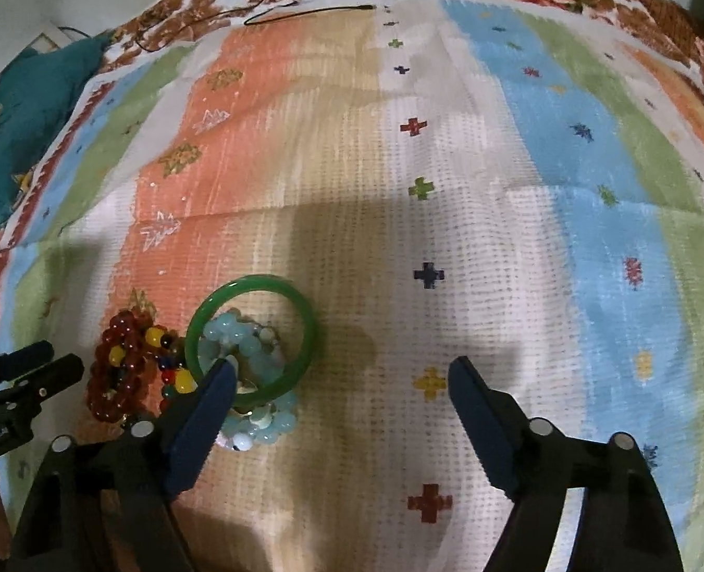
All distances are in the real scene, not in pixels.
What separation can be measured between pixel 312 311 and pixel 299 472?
8.4cm

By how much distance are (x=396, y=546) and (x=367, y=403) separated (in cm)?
7.4

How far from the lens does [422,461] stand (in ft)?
0.427

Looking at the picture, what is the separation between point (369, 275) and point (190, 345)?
0.356ft

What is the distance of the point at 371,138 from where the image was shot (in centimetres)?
21.1

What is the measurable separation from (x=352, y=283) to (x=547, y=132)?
188mm

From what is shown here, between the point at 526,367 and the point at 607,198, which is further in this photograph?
the point at 607,198

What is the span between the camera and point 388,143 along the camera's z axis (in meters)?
0.208

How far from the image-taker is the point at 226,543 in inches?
4.82

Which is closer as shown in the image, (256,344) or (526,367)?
(526,367)

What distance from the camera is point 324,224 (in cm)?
19.0

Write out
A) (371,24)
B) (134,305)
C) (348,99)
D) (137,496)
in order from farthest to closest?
1. (371,24)
2. (348,99)
3. (134,305)
4. (137,496)

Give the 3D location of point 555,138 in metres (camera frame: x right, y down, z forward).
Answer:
(0.153, -0.110, 0.186)

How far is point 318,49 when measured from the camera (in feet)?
0.949

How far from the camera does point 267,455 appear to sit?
0.465ft

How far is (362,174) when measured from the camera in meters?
0.201

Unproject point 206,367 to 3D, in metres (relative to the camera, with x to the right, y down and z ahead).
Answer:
(-0.080, 0.045, 0.161)

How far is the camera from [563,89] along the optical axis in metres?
0.213

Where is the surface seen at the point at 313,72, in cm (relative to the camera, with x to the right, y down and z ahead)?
(-3.8, -21.5, 27.0)

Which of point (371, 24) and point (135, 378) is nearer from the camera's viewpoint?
point (135, 378)

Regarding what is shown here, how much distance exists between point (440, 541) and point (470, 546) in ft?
0.052

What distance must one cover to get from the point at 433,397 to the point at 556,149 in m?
0.191

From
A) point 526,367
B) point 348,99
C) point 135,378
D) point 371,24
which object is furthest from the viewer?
point 371,24
